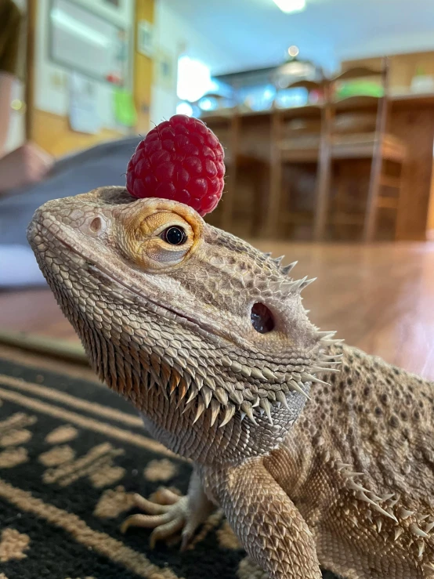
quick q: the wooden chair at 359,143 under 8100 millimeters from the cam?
yep
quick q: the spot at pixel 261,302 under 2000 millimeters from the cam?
yep
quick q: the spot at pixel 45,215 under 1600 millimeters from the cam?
yep
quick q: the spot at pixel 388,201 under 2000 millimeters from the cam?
nope
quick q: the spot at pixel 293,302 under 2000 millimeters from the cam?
yep
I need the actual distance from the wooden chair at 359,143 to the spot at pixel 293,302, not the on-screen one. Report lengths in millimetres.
2770
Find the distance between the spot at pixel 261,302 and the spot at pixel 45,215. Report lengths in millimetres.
378
